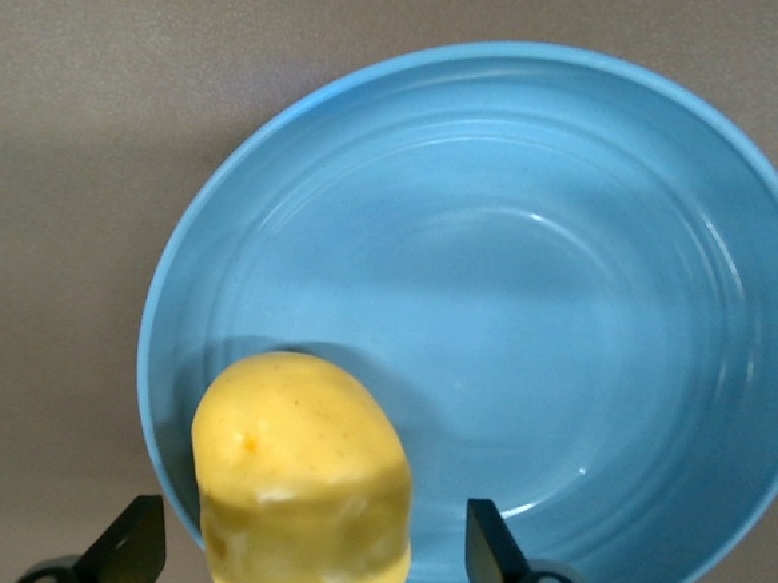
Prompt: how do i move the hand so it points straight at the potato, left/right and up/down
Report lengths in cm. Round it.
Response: left by 0; up by 2

